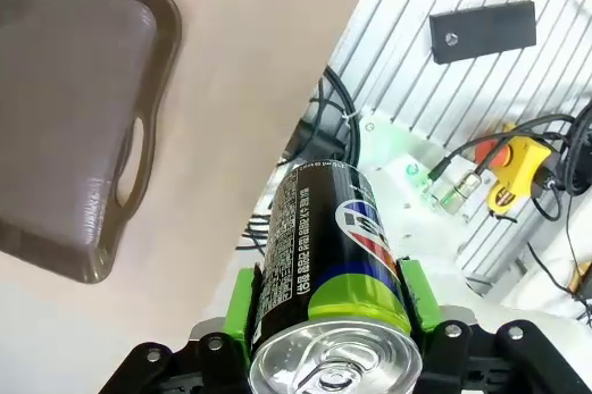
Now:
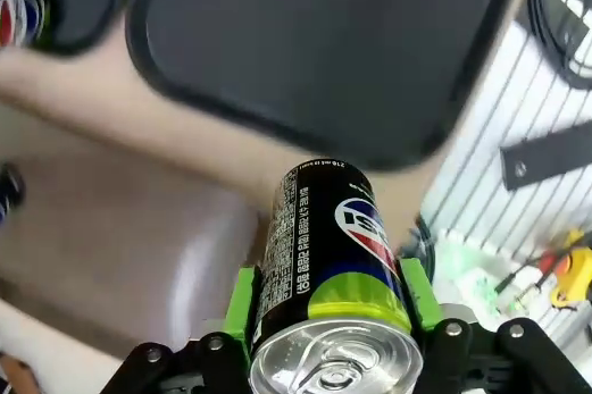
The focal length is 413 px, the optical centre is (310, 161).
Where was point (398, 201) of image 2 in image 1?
[319, 13]
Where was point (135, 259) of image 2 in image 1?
[17, 103]
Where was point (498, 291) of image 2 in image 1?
[432, 178]
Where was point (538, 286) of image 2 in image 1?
[476, 173]
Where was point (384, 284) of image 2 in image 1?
on the gripper
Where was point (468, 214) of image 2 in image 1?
[396, 89]
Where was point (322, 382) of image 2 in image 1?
moved
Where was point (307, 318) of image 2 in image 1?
moved
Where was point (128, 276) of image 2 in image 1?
[9, 129]
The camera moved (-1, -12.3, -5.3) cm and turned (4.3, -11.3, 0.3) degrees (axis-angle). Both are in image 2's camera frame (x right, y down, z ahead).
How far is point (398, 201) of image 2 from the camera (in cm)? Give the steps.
In image 1: (319, 13)
Lens distortion: too large to triangulate
Depth by eye ≈ 34.9 cm
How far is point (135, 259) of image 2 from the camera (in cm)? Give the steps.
In image 1: (17, 103)
Lens distortion: too large to triangulate
Depth by eye ≈ 38.2 cm
